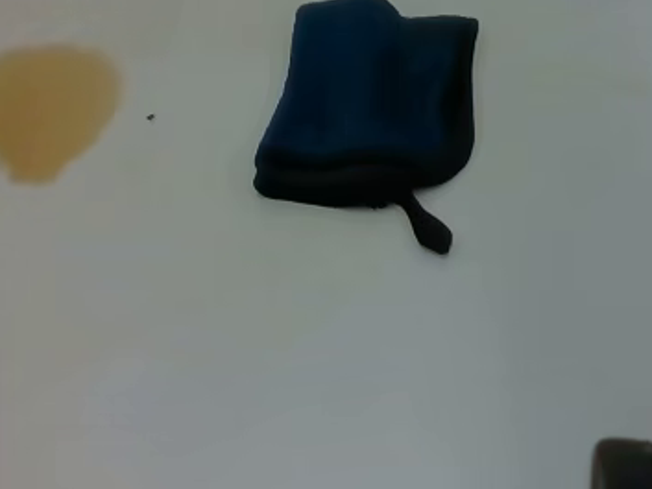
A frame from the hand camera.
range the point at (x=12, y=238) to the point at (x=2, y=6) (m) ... 0.16
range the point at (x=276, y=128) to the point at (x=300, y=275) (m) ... 0.08
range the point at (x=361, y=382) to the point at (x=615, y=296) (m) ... 0.12
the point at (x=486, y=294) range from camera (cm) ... 52
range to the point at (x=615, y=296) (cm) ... 50
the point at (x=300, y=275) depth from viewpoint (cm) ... 54
